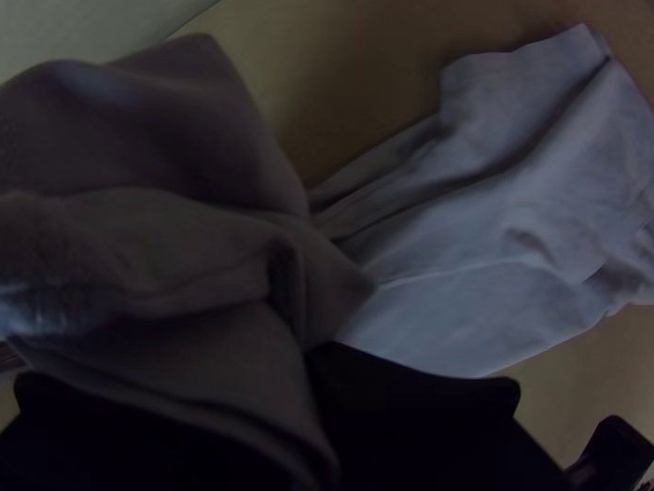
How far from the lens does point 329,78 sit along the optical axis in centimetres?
24.4

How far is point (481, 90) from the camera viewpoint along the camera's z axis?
0.211m

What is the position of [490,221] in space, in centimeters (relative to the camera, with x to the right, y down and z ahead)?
(11.3, -1.6, 20.0)

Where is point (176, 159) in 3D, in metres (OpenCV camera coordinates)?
(-0.045, -0.027, 0.090)

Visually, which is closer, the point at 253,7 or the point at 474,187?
the point at 474,187

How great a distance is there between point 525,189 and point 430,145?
7.9 centimetres

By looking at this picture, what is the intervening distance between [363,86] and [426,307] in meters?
0.175

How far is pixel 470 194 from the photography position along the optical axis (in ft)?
0.661

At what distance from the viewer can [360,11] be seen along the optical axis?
23.8 cm

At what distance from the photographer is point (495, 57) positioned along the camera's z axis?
0.685ft

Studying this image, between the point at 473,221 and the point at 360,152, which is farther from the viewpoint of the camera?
the point at 360,152

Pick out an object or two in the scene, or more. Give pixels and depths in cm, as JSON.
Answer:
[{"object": "t-shirt", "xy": [512, 229], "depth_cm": 20.1}]

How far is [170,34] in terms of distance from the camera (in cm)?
28.0

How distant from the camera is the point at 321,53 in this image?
24.6 cm

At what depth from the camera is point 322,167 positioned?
0.247 meters

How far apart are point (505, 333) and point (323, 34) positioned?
289 millimetres

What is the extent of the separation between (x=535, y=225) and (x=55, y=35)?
1.529ft
